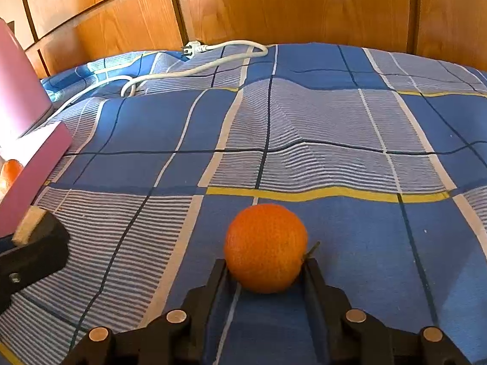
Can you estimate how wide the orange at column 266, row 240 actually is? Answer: 3.4 cm wide.
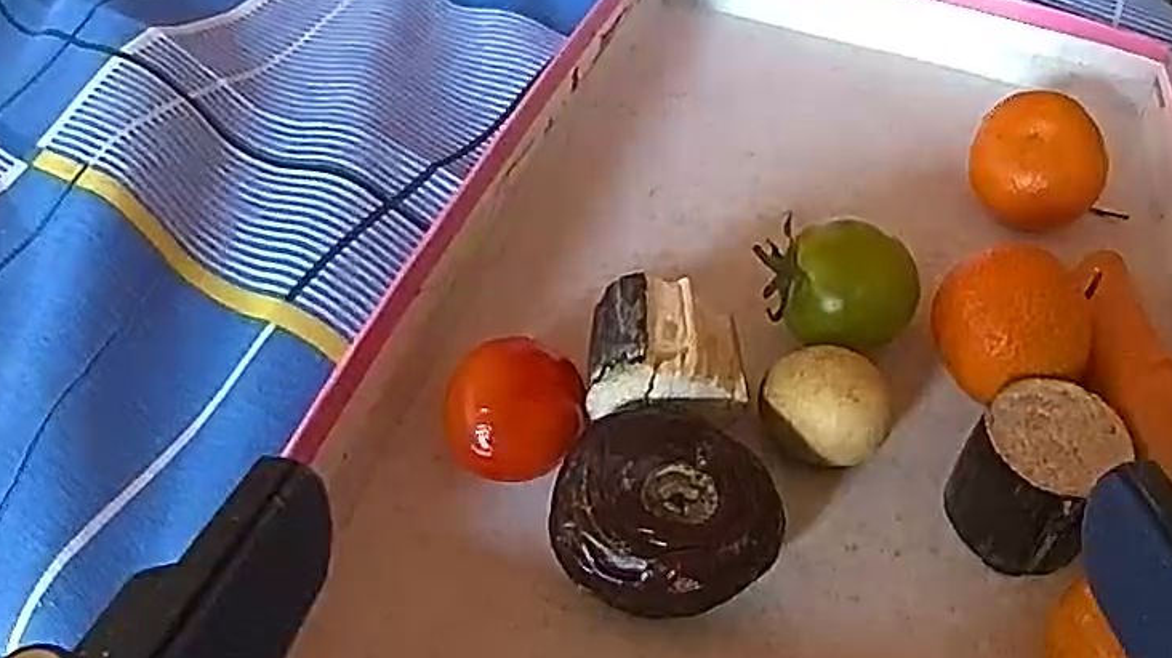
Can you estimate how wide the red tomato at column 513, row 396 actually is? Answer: 2.7 cm wide.
